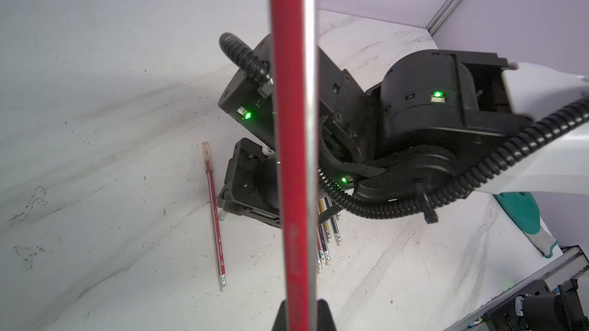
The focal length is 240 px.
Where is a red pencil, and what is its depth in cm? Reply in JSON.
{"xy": [205, 144], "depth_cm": 36.9}
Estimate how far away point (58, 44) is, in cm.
35.5
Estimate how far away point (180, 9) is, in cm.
46.3
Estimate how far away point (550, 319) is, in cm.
38.4
